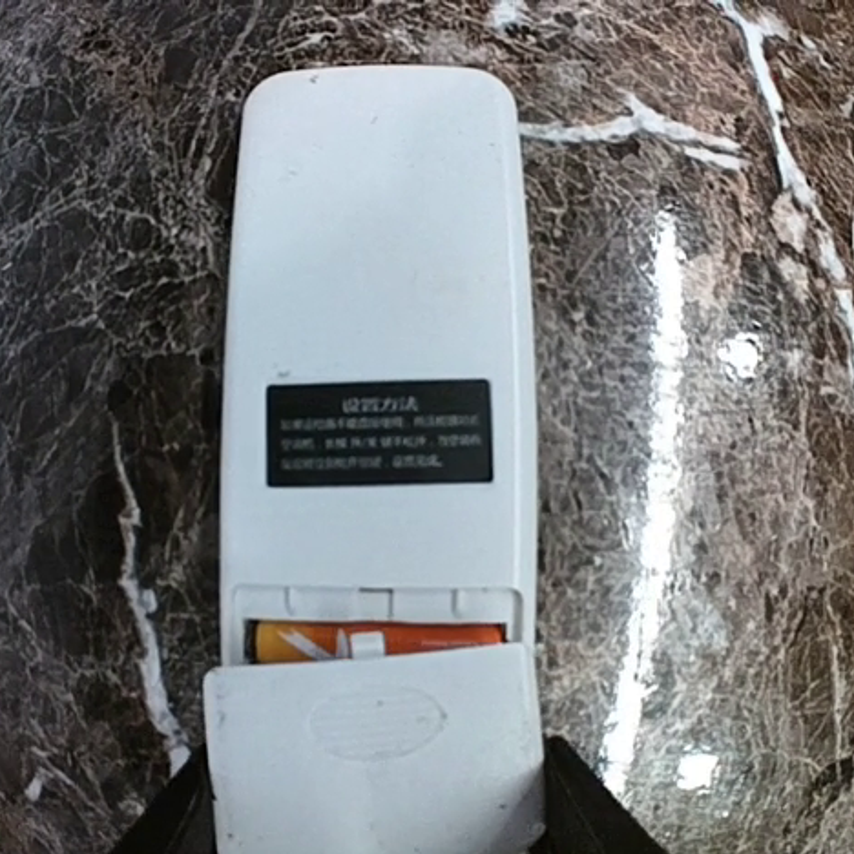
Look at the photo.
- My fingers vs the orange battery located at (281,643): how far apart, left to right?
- 1.8 cm to the left, roughly.
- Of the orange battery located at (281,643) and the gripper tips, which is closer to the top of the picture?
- The orange battery located at (281,643) is closer to the top edge than the gripper tips.
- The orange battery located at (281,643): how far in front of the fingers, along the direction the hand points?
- 1.7 cm or so.
